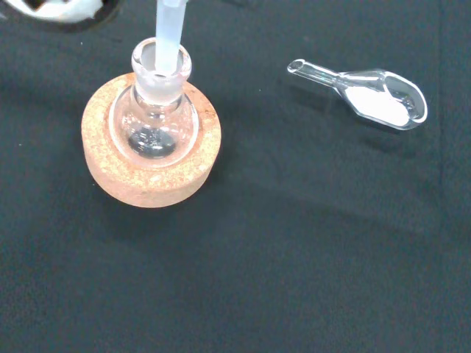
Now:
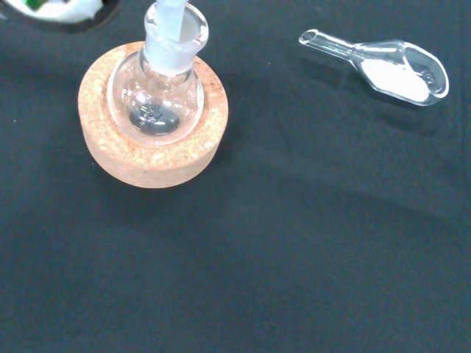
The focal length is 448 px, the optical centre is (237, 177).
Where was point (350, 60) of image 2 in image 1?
[335, 88]
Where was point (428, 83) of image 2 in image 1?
[408, 108]
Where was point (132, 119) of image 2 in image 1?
[131, 144]
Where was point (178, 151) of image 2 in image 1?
[174, 173]
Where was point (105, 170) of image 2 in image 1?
[105, 191]
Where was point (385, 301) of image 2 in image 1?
[368, 315]
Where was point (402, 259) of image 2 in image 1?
[384, 275]
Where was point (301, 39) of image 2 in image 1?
[289, 68]
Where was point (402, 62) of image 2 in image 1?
[383, 90]
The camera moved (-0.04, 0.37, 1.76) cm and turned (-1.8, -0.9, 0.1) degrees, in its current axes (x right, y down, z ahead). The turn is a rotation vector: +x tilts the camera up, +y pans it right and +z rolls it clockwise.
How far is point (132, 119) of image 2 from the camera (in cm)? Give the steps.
In image 1: (131, 144)
Lens distortion: small
Without the rotation = (131, 144) rotated by (1.8, 0.9, -0.1) degrees = (138, 130)
Parallax in y = 130 - 119 = 11 px
Pixels from centre = 130 - 177 = -47 px
Depth = (focal length * move down - pixels from centre * move ahead) / parallax = (448 * 0.37 - (-47) * 1.76) / 11 = (165.76 - (-82.72)) / 11 = 248.48 / 11 = 22.6 cm
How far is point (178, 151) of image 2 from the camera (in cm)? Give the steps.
In image 1: (174, 173)
Lens distortion: small
Without the rotation = (174, 173) rotated by (1.8, 0.9, -0.1) degrees = (181, 159)
Parallax in y = 159 - 151 = 8 px, too small to triangulate
Depth ≈ 23.4 cm
